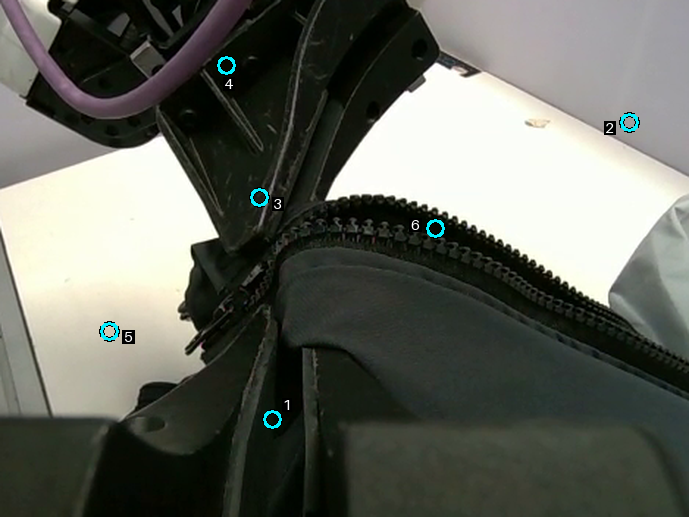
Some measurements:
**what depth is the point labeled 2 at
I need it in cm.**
70.9

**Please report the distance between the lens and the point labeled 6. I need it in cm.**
13.2

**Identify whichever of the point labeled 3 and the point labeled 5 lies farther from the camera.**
point labeled 5

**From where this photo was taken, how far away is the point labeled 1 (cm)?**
11.2

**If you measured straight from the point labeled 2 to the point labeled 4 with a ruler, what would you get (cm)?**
64.4

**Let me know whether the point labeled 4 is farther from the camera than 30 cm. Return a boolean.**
false

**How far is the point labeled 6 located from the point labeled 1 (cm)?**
5.5

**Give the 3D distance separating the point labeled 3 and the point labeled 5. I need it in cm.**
40.7

